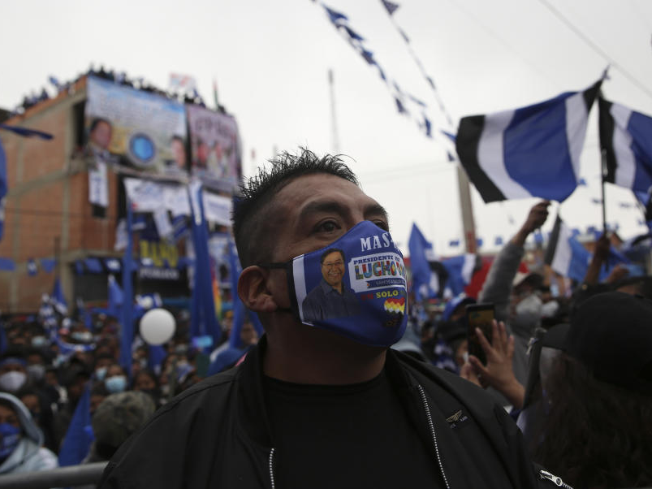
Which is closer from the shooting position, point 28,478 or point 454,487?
point 454,487

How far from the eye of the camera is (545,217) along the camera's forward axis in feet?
10.0

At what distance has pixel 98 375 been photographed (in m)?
8.02

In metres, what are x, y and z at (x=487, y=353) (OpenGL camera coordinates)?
(0.72, -0.48, -2.17)

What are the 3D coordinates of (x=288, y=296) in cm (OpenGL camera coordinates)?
(-11, -15, -141)

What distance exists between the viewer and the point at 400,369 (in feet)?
4.79

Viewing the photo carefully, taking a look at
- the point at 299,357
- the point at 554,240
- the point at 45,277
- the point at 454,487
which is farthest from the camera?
the point at 45,277

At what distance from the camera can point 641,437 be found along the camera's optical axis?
1.53 metres

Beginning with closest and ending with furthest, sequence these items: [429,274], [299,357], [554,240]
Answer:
[299,357], [554,240], [429,274]

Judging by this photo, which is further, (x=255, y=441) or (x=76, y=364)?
(x=76, y=364)

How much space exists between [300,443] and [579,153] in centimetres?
382

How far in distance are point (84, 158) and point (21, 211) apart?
6213mm

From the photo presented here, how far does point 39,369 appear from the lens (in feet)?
25.5

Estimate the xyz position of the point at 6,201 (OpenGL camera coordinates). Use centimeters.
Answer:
(-2413, 328, -3720)

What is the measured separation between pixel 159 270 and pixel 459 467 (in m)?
36.0

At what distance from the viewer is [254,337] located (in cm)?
534

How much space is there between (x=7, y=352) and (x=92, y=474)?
5678 mm

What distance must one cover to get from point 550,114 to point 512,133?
38cm

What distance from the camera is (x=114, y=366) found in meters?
7.19

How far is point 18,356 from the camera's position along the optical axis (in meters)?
6.58

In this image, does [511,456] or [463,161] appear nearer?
[511,456]

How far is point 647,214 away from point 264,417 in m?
4.62

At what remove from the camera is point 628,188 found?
4.36 m
